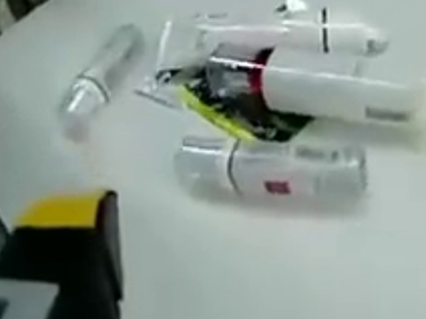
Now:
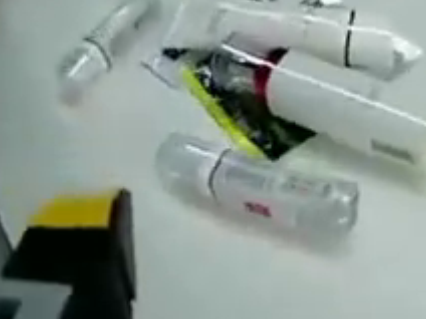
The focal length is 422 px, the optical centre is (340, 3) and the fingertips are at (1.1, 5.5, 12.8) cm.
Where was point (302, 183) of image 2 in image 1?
[312, 155]
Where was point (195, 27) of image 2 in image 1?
[184, 46]
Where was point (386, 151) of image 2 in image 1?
[380, 116]
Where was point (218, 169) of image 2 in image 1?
[233, 159]
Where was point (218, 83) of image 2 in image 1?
[213, 92]
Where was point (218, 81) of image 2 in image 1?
[213, 90]
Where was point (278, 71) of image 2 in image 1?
[268, 69]
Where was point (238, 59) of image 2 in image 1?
[229, 66]
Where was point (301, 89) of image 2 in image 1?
[292, 79]
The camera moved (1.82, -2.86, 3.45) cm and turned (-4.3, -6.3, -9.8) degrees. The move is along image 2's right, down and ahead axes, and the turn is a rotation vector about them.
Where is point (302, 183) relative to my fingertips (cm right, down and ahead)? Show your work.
Match in image 1: (312, 155)
Lens distortion: too large to triangulate
Estimated depth: about 21.5 cm
Right of the camera: about -2.1 cm
Down from the camera: about 9.9 cm
Offset = (right, down, depth) - fingertips = (-2.1, 9.9, 21.5) - (1.1, 5.5, 12.8) = (-3.2, 4.4, 8.7) cm
Would the fingertips close on that exact spot? no
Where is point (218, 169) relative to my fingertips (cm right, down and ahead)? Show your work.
Match in image 1: (233, 159)
Lens distortion: too large to triangulate
Estimated depth: about 22.1 cm
Right of the camera: about -7.0 cm
Down from the camera: about 9.5 cm
Offset = (right, down, depth) - fingertips = (-7.0, 9.5, 22.1) - (1.1, 5.5, 12.8) = (-8.1, 4.0, 9.3) cm
Would the fingertips close on that exact spot? no
